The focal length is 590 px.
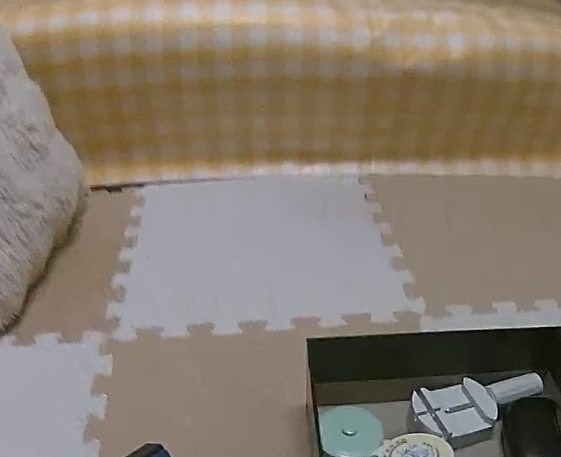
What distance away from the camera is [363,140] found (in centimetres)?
74.9

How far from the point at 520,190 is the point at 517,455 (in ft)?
1.575

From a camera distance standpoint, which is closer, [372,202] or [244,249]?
[244,249]

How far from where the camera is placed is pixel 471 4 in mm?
756

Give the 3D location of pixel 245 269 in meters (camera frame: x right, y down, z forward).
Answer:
(-0.035, 0.040, 0.592)

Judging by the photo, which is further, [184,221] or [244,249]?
[184,221]

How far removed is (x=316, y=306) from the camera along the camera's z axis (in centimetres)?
53.6

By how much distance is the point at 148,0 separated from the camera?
2.113 ft

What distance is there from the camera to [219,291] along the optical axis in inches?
21.93

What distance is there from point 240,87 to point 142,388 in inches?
14.89

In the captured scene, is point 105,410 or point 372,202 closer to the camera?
point 105,410

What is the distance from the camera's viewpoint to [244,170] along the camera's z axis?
2.511 feet

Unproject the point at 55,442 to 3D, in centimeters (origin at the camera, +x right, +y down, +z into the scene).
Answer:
(-17.5, 15.3, 39.9)

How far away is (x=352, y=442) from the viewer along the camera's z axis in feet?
1.248

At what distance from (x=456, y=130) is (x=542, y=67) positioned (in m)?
0.143

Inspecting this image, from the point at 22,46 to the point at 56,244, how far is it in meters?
0.240

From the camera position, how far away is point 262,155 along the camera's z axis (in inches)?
29.97
